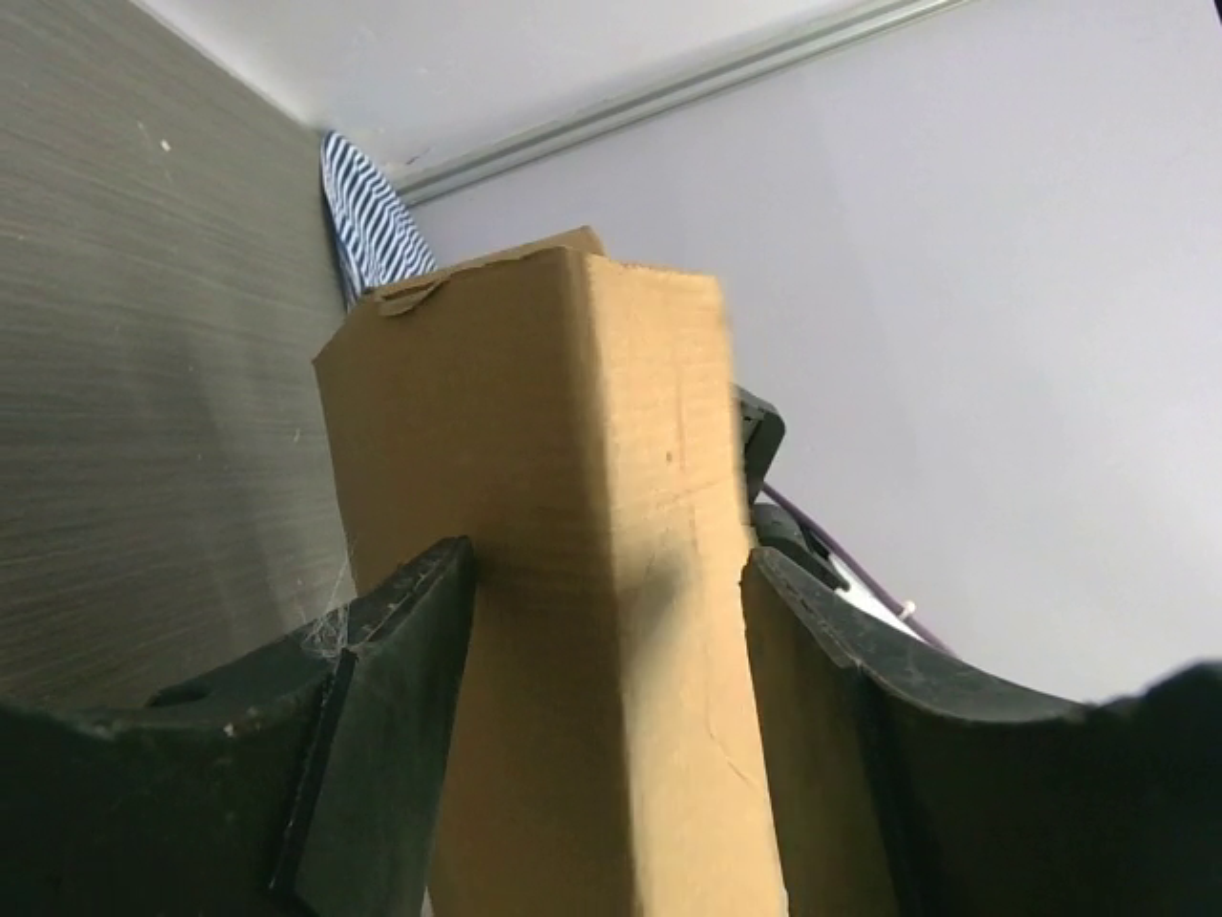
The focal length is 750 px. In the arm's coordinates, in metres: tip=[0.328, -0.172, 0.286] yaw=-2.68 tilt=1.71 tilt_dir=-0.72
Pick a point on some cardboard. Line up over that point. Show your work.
Cardboard: pixel (541, 411)
Spot straight below the gripper: (601, 546)
Gap right in the picture ≈ -0.034 m
Gap up in the picture ≈ -0.005 m, after correcting for the viewing angle (in raw pixels, the point is above the landing spot)
Picture right, in the arm's axes = (cos(yaw), sin(yaw)) = (cos(-2.68), sin(-2.68)) = (-0.895, -0.445)
Picture up, in the arm's axes = (-sin(yaw), cos(yaw)) = (0.445, -0.895)
Move = gap right × picture right + gap up × picture up = -0.034 × (-0.895, -0.445) + (-0.005) × (0.445, -0.895) = (0.028, 0.020) m
New position = tip + move = (0.328, -0.172) + (0.028, 0.020) = (0.356, -0.152) m
Distance to move = √(0.028² + 0.020²) = 0.034 m
Lined up before moving (within 0.02 m)? 0.034 ≥ 0.02, so no
